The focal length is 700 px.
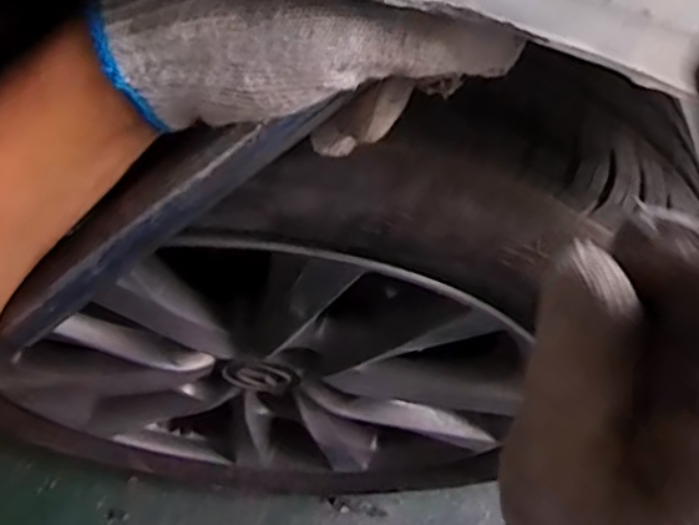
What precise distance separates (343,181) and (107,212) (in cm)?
9.6

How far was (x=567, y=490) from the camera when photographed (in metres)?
0.187

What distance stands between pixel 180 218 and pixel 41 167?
53 mm

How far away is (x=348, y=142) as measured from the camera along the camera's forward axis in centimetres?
27.6

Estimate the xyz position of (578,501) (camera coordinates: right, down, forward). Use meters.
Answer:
(0.060, 0.063, 0.185)

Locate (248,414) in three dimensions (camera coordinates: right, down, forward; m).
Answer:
(-0.088, 0.132, 0.608)

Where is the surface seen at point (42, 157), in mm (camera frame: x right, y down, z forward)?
(-105, -36, 240)

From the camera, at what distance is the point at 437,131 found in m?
0.290

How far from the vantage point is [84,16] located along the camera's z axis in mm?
218

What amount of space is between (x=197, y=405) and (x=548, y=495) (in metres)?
0.441

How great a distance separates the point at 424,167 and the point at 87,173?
13.4cm

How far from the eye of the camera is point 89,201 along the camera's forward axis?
0.892ft

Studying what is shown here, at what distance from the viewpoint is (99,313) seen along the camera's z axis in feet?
1.508

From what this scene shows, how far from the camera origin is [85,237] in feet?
0.928

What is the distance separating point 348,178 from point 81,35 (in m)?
0.117

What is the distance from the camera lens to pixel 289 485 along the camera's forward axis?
75.9 cm

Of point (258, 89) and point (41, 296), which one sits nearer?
point (258, 89)

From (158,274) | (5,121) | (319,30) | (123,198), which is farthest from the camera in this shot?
(158,274)

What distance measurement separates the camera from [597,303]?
0.174 metres

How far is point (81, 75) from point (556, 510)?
0.629 feet

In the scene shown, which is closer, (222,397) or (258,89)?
(258,89)

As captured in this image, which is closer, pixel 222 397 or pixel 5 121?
pixel 5 121

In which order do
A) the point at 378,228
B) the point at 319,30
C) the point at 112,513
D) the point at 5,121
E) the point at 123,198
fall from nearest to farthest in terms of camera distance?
the point at 319,30 → the point at 5,121 → the point at 123,198 → the point at 378,228 → the point at 112,513
